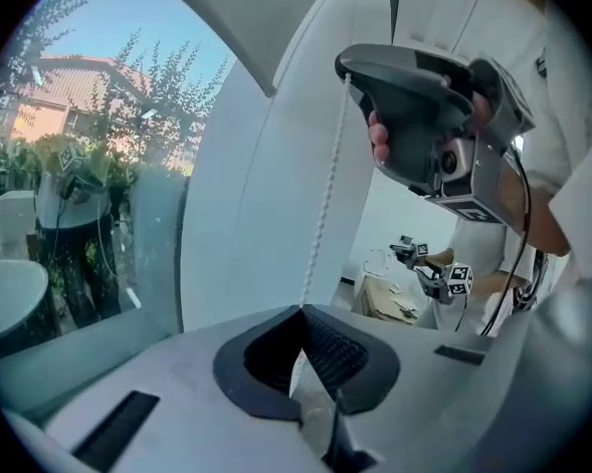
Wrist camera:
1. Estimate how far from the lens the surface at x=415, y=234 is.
It's 2.167 m away.
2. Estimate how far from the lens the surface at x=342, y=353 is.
It's 0.064 m away.
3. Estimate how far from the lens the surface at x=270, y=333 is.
It's 0.073 m away.
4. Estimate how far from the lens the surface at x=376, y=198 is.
It's 2.364 m away.
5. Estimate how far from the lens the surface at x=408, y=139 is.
It's 0.096 m away.
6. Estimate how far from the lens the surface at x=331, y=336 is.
It's 0.072 m away.
